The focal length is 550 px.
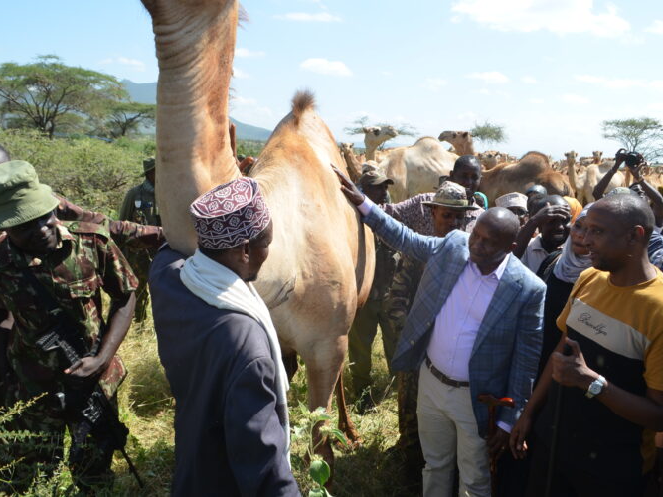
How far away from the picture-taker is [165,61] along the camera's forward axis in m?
2.39

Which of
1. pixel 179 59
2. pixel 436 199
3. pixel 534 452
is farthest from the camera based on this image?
pixel 436 199

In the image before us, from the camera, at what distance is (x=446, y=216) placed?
12.7ft

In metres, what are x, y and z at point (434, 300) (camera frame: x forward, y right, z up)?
(3.21, 0.60, -0.30)

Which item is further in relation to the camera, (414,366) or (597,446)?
(414,366)

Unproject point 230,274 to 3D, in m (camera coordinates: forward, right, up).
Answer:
(1.84, -0.34, -0.09)

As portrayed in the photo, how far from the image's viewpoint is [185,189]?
247 cm

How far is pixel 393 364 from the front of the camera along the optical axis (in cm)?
335

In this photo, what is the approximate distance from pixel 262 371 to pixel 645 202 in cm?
194

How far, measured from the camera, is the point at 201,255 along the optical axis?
1890 millimetres

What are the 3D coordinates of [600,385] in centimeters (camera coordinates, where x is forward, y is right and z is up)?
(235, 113, -58)

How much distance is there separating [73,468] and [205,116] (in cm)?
205

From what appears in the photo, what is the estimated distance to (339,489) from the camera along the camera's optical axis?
12.4 feet

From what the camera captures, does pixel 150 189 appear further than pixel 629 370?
Yes

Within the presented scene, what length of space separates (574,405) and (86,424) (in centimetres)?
248

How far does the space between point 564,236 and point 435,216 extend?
3.30 ft

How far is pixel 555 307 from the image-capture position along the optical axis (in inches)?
134

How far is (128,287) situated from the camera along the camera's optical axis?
9.72ft

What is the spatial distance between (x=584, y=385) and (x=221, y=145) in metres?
1.97

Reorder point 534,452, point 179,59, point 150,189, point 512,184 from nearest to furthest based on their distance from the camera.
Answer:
point 179,59
point 534,452
point 150,189
point 512,184

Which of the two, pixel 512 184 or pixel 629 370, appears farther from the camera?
pixel 512 184

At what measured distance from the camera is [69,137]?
59.1 feet

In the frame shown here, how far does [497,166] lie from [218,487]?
14508mm
